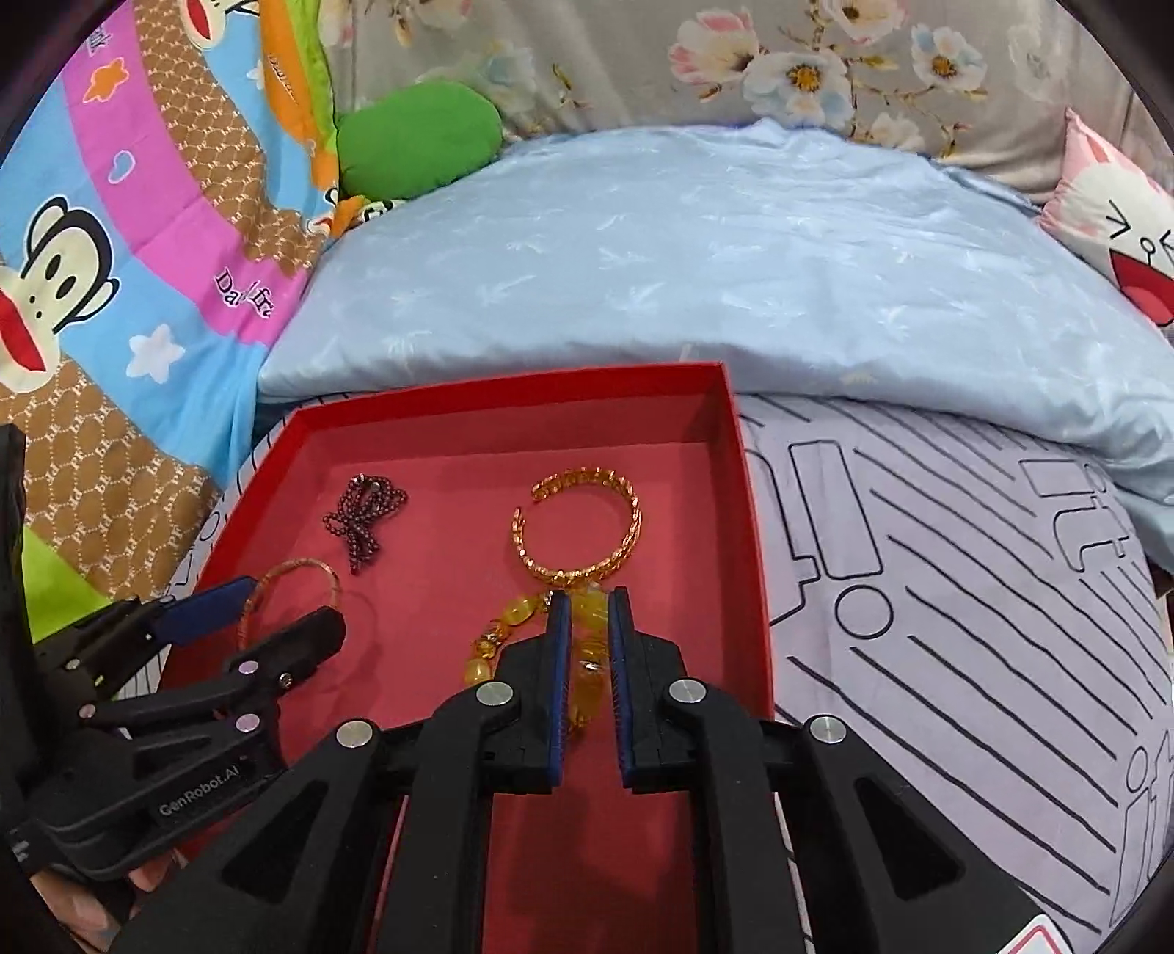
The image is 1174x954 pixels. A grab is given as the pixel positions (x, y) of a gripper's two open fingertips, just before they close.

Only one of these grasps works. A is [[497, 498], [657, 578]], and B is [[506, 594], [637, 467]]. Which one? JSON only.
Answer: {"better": "A", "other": "blocked"}

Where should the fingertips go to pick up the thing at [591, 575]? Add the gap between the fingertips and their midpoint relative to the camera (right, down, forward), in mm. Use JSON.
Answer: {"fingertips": [[492, 553], [660, 498]], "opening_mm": 78, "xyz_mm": [-5, 14, 197]}

